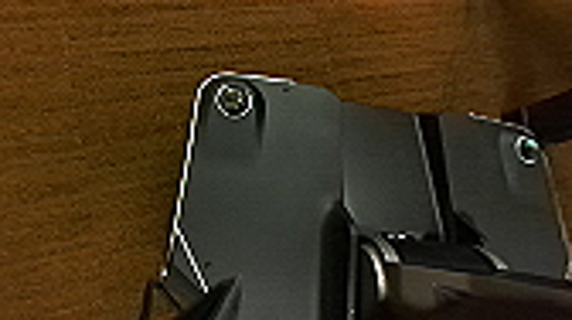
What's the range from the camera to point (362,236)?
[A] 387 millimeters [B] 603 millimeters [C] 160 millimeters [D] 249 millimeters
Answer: A
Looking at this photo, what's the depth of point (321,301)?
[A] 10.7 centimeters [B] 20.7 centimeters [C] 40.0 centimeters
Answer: C
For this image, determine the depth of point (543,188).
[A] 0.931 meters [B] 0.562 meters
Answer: B
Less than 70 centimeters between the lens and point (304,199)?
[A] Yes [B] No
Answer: A
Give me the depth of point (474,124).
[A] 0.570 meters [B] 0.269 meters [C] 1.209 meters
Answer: A
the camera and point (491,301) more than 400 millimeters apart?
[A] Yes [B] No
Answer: B
